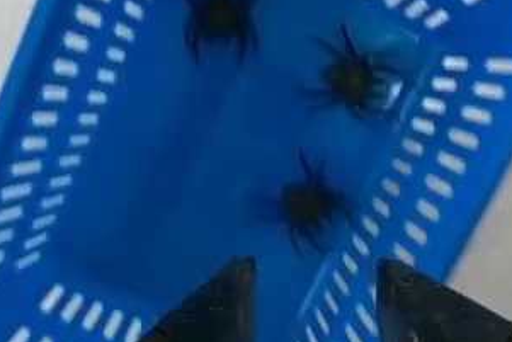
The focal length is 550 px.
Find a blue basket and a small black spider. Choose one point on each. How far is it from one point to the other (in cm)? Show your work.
Blue basket: pixel (140, 138), depth ~ 18.0 cm
Small black spider: pixel (356, 72), depth ~ 17.7 cm
Difference in the image plane ~ 7.3 cm
Depth difference = 18.0 - 17.7 = 0.3 cm
Distance = sqrt(difference in the image plane**2 + depth difference**2) = sqrt(7.3**2 + 0.3**2) = 7.3 cm
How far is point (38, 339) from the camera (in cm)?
15.8
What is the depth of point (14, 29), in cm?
17.8
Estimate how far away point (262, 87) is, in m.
0.178
